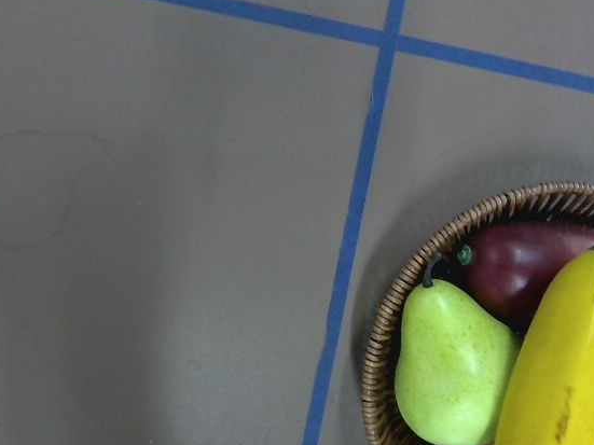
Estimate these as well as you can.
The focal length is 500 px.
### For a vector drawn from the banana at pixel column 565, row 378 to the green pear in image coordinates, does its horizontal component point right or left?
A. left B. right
A

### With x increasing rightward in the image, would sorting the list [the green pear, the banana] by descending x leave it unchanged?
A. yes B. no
B

